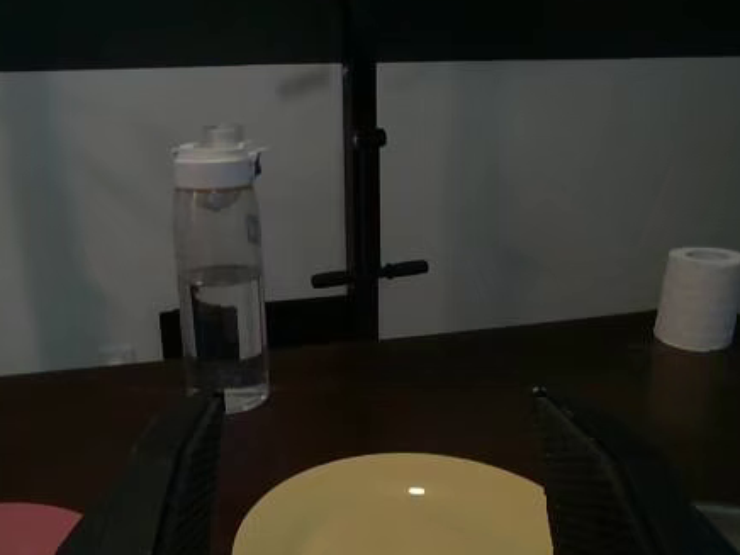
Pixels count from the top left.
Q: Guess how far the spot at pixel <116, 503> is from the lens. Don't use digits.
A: Seven centimetres
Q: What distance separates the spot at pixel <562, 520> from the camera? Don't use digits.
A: Ten centimetres
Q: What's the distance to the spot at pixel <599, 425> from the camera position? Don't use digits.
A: Nine centimetres
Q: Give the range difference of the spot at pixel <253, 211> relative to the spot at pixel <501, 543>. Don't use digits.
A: Fifteen centimetres
